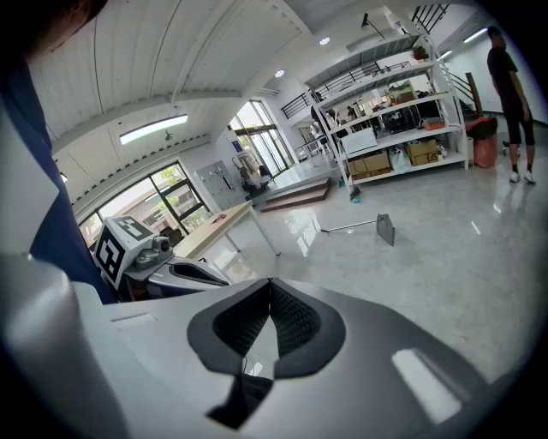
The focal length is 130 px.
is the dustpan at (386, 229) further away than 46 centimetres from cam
yes

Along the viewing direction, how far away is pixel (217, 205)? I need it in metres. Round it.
Looks like 3.48 metres.

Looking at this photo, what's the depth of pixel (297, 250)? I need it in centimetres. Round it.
I'd say 149 centimetres.

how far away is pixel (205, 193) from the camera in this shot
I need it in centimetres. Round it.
Somewhere near 350 centimetres.

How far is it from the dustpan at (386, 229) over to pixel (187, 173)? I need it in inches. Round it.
Looks like 180 inches.

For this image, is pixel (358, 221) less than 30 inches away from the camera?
no

